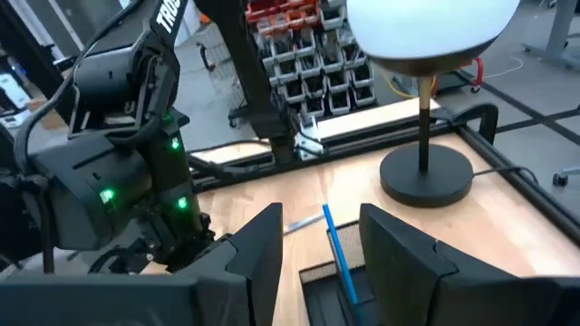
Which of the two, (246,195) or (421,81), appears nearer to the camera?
(421,81)

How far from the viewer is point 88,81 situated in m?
0.243

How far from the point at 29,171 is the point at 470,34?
0.415m

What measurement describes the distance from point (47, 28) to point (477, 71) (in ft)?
19.004

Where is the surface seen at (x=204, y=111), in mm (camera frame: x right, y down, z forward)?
(-965, -585, 3237)

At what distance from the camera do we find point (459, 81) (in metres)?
2.391

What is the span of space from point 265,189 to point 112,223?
419mm

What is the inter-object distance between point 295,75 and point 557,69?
208.0 centimetres

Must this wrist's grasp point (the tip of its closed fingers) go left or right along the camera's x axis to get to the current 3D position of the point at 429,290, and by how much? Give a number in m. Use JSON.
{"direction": "right", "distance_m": 0.019}

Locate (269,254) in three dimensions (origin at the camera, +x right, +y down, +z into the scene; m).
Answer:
(-0.006, 0.024, 0.077)

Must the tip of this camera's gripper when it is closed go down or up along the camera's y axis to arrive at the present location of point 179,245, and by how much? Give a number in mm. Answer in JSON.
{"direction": "down", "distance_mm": 64}

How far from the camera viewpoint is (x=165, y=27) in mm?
286

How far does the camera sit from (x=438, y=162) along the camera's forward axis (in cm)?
51.7

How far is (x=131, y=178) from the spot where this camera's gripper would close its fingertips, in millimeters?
178

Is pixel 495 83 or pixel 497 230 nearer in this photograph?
pixel 497 230

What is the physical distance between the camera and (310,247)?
0.474 metres

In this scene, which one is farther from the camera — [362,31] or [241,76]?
[241,76]

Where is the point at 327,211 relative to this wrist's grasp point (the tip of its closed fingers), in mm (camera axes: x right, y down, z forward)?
(34, 40, 253)

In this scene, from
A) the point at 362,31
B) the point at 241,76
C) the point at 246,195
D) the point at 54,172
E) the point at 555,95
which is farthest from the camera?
the point at 555,95

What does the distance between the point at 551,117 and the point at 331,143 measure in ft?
6.485

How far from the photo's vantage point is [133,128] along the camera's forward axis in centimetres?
23.1

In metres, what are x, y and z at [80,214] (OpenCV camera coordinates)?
(-0.142, 0.033, 0.194)

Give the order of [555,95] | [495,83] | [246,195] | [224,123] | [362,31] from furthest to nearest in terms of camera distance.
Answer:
1. [224,123]
2. [495,83]
3. [555,95]
4. [246,195]
5. [362,31]

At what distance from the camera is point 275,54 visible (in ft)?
6.705

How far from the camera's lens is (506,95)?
216.0cm

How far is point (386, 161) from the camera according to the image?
555 mm

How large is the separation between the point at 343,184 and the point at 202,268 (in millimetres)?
528
